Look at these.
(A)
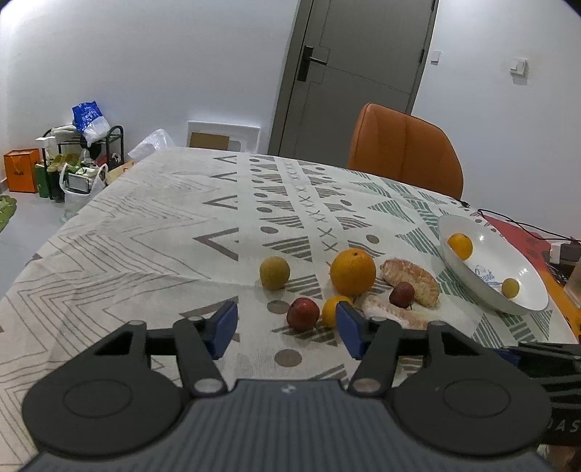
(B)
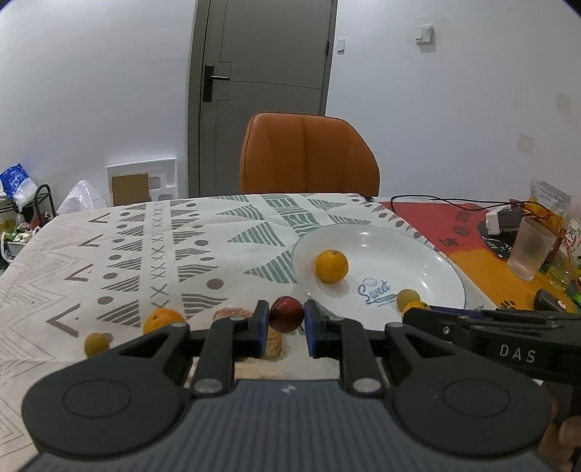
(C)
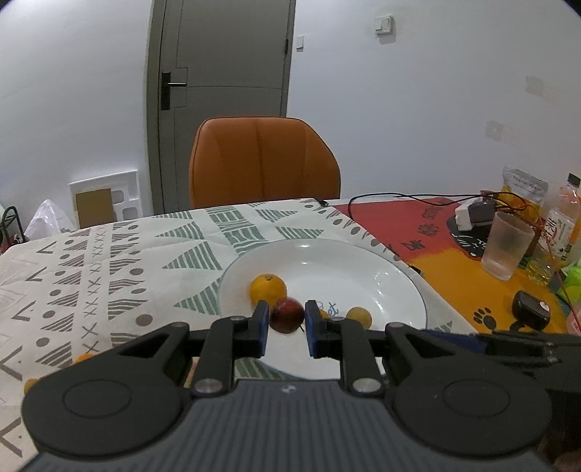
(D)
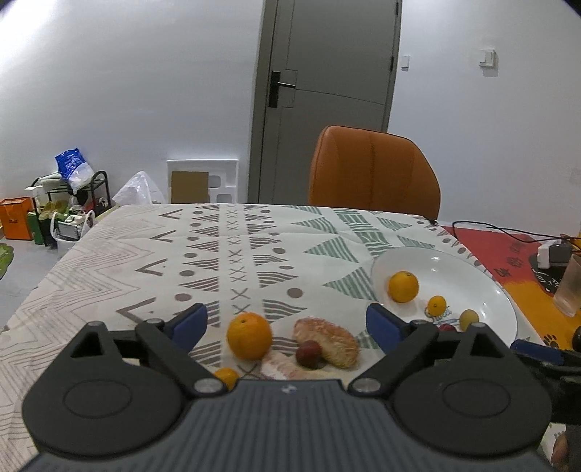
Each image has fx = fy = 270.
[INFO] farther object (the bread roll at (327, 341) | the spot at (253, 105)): The spot at (253, 105).
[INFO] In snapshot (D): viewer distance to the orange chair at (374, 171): 80.9 centimetres.
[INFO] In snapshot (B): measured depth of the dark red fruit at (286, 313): 13.4 centimetres.
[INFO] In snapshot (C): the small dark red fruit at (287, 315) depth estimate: 13.4 centimetres.
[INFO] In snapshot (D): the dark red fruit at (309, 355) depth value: 21.7 centimetres.
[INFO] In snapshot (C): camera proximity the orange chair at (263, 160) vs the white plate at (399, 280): The white plate.
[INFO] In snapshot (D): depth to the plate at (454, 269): 33.9 centimetres.
